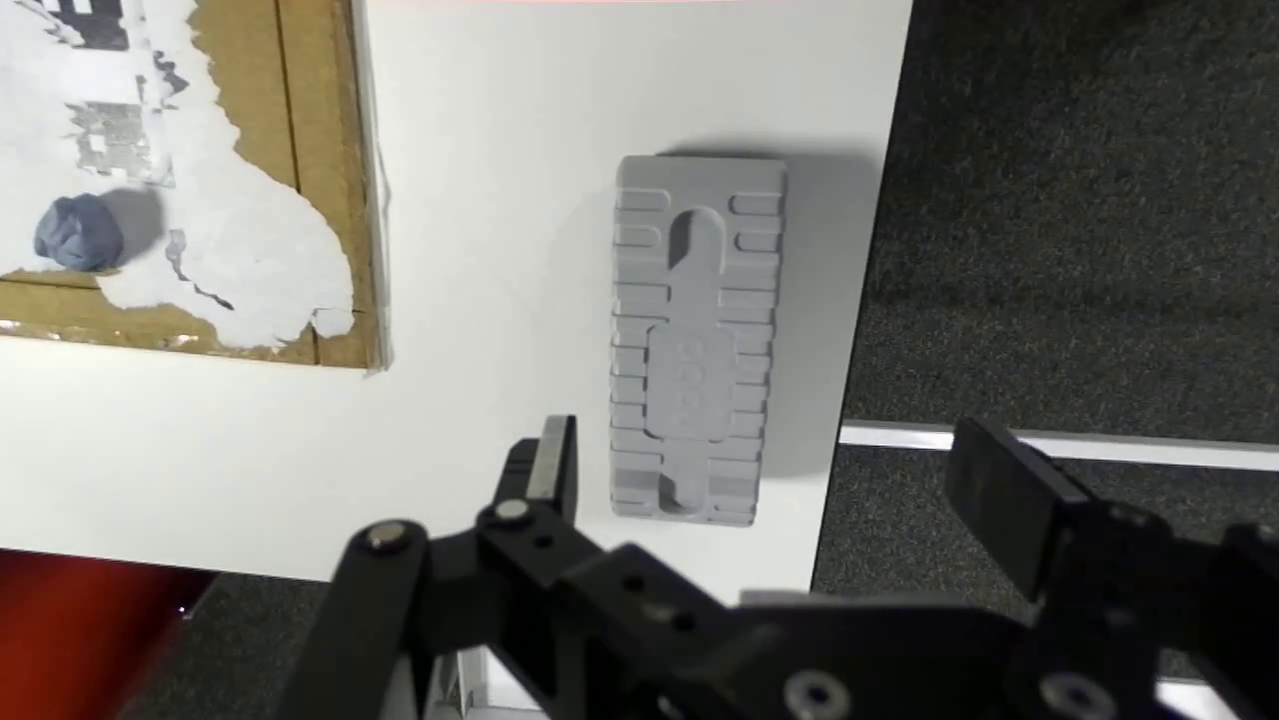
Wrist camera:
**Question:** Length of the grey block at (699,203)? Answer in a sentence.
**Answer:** The true length of the grey block at (699,203), not its pixel size, is 12.6 cm.

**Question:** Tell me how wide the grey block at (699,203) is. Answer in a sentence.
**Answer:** From the image, the width of the grey block at (699,203) is estimated at 5.0 cm.

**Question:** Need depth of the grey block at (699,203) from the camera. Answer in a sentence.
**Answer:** The grey block at (699,203) lies at roughly 21.2 cm from the camera.

